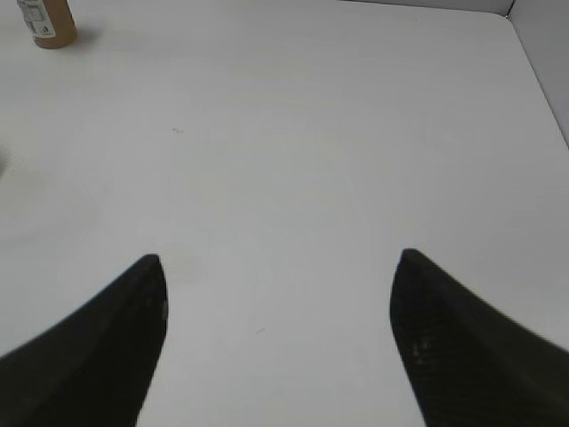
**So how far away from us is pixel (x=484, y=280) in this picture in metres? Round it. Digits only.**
0.36

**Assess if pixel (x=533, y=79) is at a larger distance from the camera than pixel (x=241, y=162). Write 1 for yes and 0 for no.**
1

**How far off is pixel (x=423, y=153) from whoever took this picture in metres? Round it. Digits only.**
0.44

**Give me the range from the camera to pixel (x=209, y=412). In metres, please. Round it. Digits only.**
0.29

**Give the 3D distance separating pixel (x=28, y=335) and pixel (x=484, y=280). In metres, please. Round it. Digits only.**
0.35

